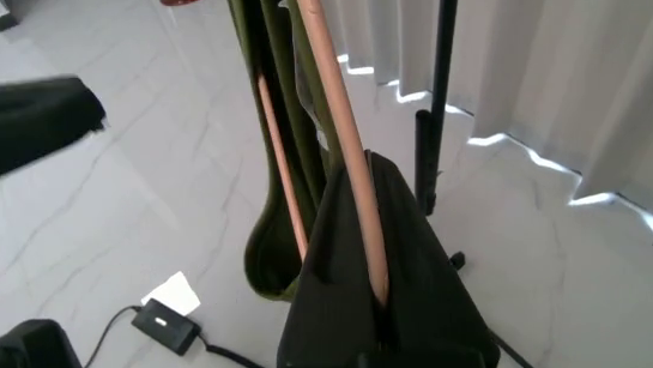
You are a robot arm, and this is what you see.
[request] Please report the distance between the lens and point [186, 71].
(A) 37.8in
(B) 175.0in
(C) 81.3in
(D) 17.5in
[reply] (C)
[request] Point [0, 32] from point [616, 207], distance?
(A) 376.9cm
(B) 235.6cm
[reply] (A)
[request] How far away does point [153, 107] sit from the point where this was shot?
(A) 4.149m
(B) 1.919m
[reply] (B)
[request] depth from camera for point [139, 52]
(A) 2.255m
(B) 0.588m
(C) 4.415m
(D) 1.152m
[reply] (A)
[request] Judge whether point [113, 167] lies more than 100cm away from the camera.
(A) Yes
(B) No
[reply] (A)
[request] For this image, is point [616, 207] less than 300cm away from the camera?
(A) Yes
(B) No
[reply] (A)
